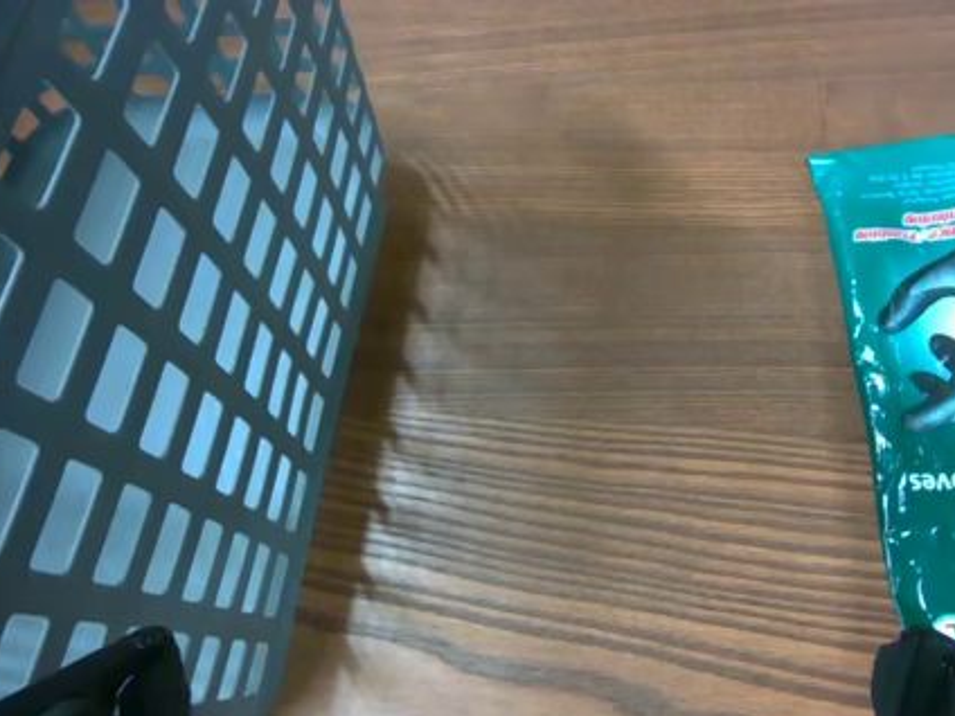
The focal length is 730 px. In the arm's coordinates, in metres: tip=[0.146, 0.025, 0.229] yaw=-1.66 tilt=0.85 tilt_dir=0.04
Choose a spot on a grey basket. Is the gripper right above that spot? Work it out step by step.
Grey basket: pixel (102, 217)
Going straight down, the gripper lands at: (615, 691)
Error right in the image ≈ -0.114 m
Error up in the image ≈ 0.104 m
Image right, in the arm's axes = (cos(yaw), sin(yaw)) = (cos(-1.66), sin(-1.66)) = (-0.089, -0.996)
Image up, in the arm's axes = (-sin(yaw), cos(yaw)) = (0.996, -0.089)
Move = error right × image right + error up × image up = -0.114 × (-0.089, -0.996) + 0.104 × (0.996, -0.089) = (0.114, 0.104) m
New position = tip + move = (0.146, 0.025) + (0.114, 0.104) = (0.260, 0.129) m
Length of the move = √(0.114² + 0.104²) = 0.154 m
Lined up (within 0.02 m)? 0.154 ≥ 0.02, so no
